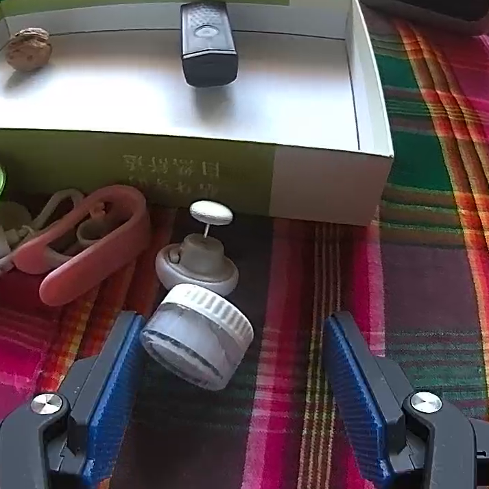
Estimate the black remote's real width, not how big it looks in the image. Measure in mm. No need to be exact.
Approximately 26 millimetres
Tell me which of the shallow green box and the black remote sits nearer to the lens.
The shallow green box
